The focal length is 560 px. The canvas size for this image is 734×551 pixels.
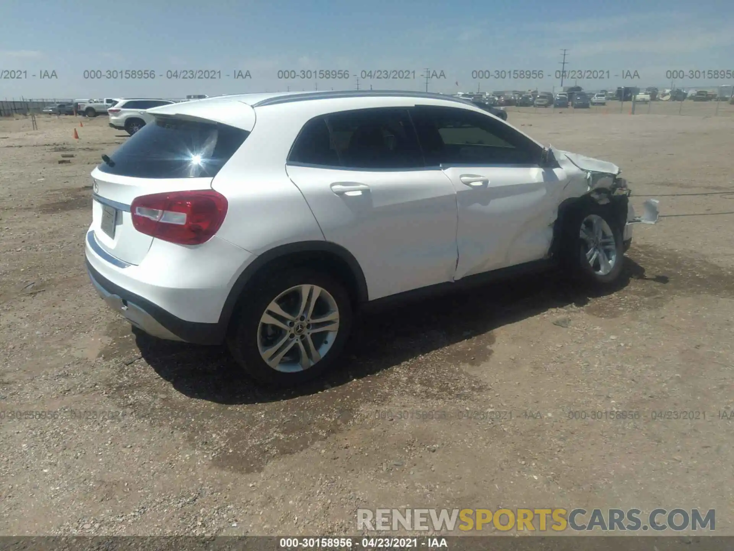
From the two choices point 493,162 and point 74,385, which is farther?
point 493,162

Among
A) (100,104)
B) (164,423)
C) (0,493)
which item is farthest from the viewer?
(100,104)

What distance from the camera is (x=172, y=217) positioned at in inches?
120

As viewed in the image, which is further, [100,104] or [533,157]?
[100,104]

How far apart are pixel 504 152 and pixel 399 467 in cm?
275

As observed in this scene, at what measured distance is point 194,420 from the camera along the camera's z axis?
326cm

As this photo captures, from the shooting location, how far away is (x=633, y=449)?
2.96 m

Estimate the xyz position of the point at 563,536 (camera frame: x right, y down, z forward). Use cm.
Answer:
(86, 114, 244)

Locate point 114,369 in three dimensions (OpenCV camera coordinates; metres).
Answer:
(-1.74, 0.64, 3.83)

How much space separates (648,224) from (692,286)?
2.74 ft

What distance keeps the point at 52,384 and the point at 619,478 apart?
3.41 metres

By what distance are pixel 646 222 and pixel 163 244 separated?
4394 mm

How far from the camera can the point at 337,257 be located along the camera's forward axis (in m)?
3.50

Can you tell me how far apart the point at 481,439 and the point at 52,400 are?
103 inches

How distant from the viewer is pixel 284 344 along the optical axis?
3465 millimetres

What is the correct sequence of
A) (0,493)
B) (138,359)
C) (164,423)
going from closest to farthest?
(0,493), (164,423), (138,359)

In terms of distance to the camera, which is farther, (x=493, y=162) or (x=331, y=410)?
(x=493, y=162)

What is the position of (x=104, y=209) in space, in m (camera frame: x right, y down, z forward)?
(-1.69, -0.42, 3.60)

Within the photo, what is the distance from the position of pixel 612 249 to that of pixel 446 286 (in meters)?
1.96

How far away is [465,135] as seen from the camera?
4.44 meters

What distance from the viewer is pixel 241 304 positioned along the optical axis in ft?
10.6

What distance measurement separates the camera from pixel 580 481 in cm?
274

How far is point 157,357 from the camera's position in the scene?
3994mm
